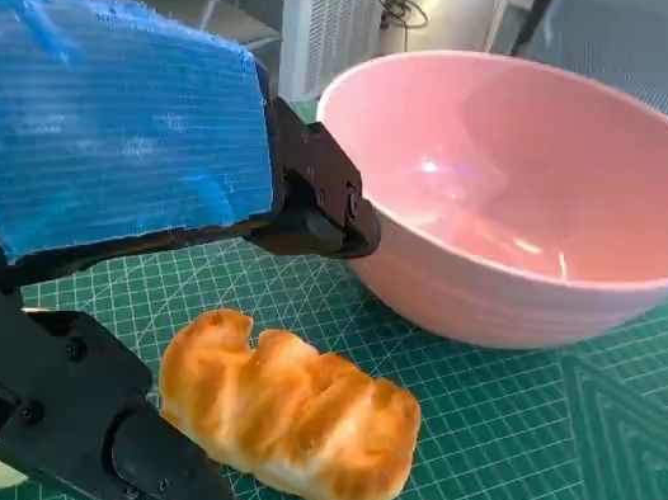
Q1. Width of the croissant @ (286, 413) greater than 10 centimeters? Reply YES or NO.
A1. NO

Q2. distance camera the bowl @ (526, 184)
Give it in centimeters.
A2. roughly 31.5 centimeters

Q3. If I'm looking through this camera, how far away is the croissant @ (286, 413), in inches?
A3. roughly 7.3 inches

